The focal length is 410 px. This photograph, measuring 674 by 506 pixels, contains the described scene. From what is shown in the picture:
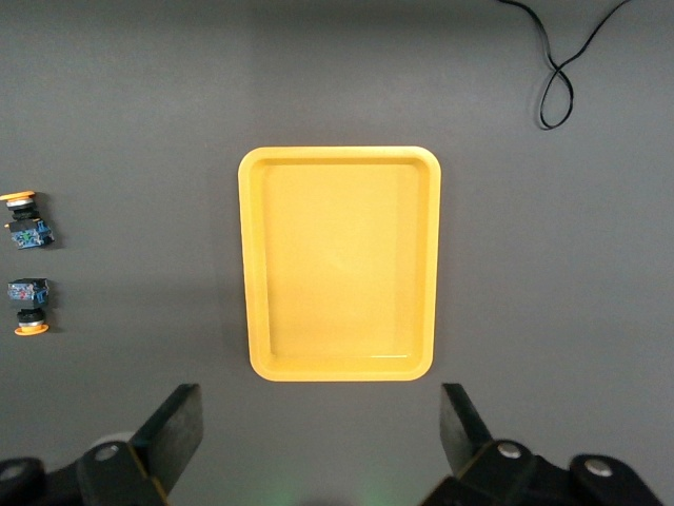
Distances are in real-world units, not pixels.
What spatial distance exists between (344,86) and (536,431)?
0.600 meters

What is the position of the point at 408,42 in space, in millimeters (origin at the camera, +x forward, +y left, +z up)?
(523, -88, 274)

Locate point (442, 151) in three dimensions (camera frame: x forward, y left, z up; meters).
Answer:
(0.552, -0.139, 0.140)

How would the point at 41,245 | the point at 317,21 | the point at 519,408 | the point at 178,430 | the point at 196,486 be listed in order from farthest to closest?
the point at 196,486
the point at 519,408
the point at 41,245
the point at 317,21
the point at 178,430

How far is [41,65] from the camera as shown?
1.760ft

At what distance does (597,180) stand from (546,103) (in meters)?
0.130

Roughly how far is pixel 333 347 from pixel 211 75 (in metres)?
0.417

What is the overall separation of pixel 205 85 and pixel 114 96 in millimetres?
126

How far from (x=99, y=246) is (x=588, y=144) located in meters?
0.702

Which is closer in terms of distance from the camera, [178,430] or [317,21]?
[178,430]

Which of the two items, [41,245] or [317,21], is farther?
[41,245]

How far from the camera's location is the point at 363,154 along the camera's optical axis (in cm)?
53.2

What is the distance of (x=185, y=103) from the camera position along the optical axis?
1.786ft

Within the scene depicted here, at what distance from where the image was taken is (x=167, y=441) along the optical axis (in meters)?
0.123

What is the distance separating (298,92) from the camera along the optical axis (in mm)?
539

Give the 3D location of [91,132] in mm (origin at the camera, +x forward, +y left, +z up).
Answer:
(555, 342, 168)

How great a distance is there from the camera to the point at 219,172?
56.4 centimetres

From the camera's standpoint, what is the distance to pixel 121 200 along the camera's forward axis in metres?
0.575

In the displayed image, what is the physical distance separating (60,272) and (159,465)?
0.604m

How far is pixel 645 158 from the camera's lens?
21.66 inches

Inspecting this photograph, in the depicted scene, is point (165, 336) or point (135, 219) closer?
point (135, 219)

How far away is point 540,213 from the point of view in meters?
0.569

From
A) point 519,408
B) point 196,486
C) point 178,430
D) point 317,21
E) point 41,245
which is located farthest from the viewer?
point 196,486
